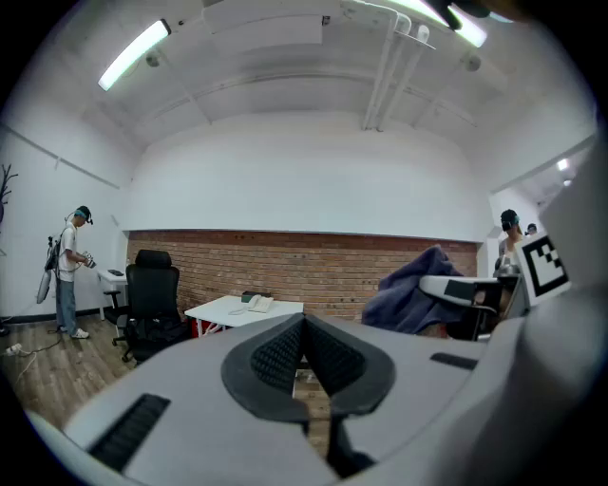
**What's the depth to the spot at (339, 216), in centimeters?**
That's 128.6 centimeters.

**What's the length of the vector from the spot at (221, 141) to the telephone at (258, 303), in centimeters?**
That's roughly 195.7 centimeters.

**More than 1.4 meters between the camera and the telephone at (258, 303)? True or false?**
False.

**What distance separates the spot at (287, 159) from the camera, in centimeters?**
It's about 138.0 centimeters away.

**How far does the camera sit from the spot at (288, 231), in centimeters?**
129.3 centimeters from the camera.

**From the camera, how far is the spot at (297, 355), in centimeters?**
The camera is 9.3 centimeters from the spot at (297, 355).

